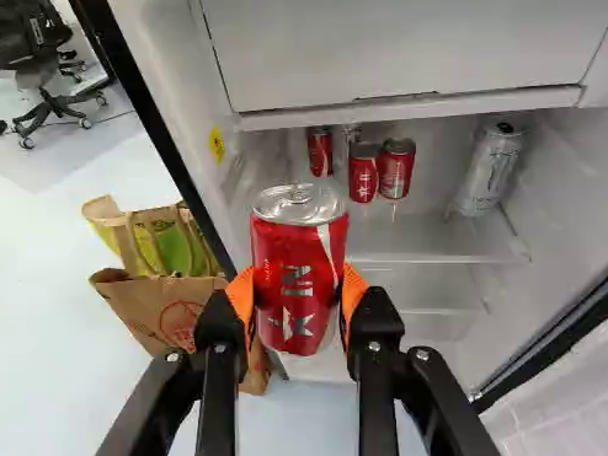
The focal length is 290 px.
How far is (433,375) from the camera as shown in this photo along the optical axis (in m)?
0.115

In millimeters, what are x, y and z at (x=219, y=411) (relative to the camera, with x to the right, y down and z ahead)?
(-29, 63, 100)

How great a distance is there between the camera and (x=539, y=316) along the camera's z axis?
0.433 meters

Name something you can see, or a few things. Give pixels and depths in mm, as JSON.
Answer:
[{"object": "leaning silver can", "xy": [491, 167], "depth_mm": 443}, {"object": "red can", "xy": [363, 178], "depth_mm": 521}]

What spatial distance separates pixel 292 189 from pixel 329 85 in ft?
0.483

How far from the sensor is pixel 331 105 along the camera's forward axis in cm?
29.8

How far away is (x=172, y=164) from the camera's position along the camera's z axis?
261 millimetres

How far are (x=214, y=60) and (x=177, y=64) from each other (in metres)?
0.049

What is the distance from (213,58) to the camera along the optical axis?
0.257 metres

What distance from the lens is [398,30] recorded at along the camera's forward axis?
0.776ft

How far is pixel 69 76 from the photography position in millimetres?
2656

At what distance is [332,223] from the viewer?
16.7cm

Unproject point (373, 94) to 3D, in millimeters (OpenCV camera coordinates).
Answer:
(66, -127, 281)

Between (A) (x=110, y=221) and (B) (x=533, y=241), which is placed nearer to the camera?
(B) (x=533, y=241)

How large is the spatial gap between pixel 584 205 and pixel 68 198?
1855 mm

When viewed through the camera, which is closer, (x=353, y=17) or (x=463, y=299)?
(x=353, y=17)

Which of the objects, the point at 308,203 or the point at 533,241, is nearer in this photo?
the point at 308,203

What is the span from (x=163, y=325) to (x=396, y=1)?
0.704 meters
